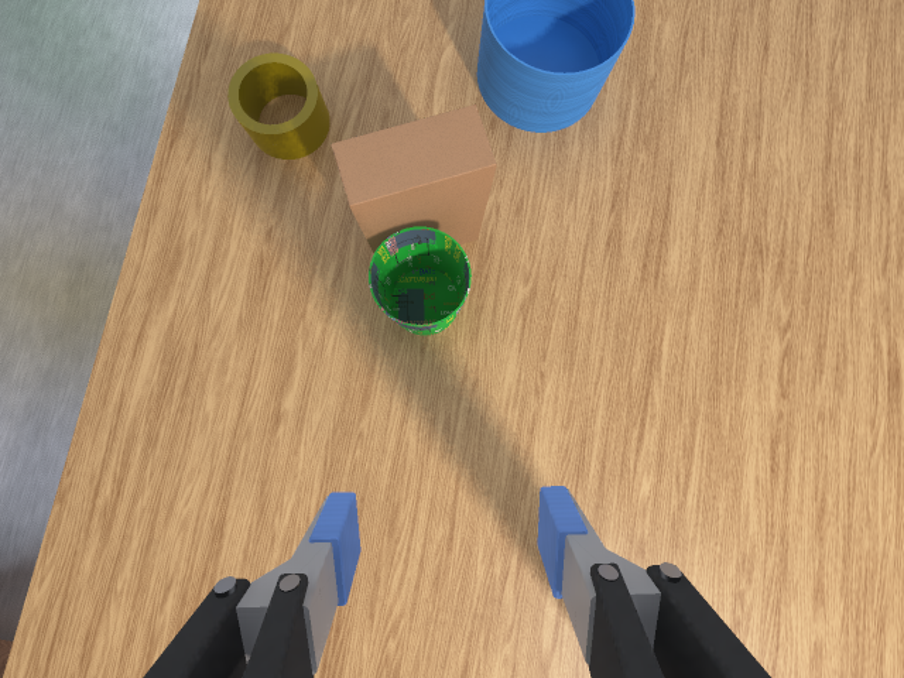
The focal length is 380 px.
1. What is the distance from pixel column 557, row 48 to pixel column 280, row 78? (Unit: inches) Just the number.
14
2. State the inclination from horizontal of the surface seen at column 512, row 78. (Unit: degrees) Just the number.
90
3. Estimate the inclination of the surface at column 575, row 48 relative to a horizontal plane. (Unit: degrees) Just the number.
0
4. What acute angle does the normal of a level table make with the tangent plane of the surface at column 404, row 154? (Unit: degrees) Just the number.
90
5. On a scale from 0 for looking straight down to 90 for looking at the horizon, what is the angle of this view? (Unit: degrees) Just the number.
7
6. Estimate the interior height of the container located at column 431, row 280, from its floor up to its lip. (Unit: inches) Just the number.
4
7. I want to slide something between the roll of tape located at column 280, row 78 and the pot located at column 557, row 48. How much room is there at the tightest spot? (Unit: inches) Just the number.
8
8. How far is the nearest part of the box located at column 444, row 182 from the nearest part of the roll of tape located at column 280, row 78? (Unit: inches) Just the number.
5
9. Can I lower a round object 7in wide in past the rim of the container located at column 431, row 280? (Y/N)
N
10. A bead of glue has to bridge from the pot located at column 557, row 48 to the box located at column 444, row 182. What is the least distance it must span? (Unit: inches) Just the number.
5
